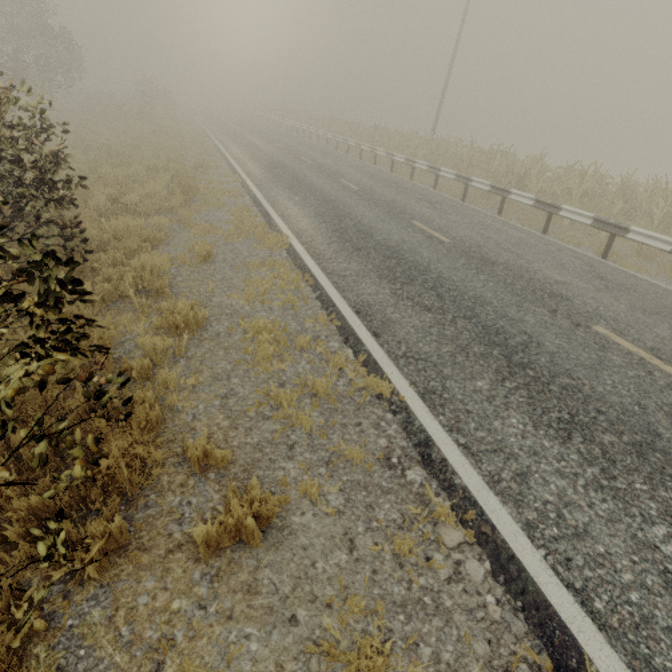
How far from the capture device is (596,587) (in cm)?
324

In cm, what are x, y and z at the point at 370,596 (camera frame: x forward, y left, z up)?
(312, -22, -180)

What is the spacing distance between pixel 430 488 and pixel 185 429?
2.39 metres

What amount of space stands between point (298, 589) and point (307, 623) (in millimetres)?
218

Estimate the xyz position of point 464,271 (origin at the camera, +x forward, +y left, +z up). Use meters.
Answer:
(8.42, -2.45, 1.28)

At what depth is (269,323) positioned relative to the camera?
6.00 metres

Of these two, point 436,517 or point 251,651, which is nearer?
point 251,651

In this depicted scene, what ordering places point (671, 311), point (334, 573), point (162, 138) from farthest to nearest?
point (162, 138) → point (671, 311) → point (334, 573)

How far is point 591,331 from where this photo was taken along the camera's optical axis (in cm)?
666

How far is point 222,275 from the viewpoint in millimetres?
7629

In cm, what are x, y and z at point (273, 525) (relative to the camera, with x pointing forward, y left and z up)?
(347, 52, -149)

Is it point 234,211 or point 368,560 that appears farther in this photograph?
point 234,211

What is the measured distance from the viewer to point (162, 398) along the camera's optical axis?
4.57 meters

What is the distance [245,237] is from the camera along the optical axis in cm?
971

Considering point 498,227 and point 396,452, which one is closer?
point 396,452

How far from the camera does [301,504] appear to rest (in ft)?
12.1

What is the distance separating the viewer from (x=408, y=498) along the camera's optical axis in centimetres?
389

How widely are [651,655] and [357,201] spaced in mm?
11995

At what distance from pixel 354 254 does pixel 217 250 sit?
289cm

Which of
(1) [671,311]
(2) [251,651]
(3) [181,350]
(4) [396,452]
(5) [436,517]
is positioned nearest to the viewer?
(2) [251,651]

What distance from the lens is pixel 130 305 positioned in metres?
6.31

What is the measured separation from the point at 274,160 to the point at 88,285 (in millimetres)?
15365
